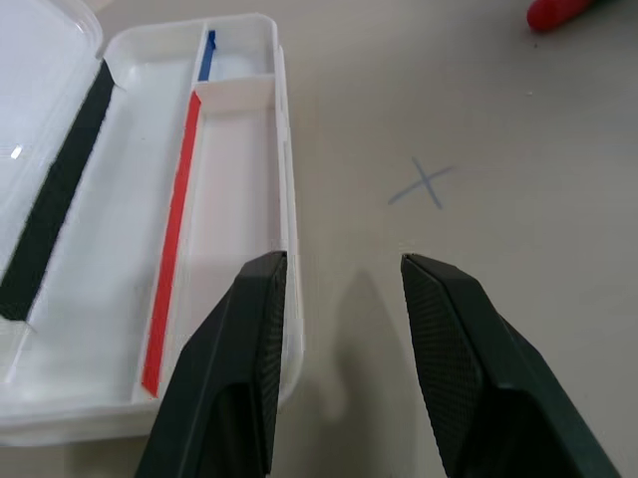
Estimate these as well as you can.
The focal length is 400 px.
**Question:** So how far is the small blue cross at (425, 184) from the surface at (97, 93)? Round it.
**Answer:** approx. 0.15 metres

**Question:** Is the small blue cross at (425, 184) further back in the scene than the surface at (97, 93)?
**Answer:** no

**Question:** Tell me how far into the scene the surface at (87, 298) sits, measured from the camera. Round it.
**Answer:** approx. 0.13 metres

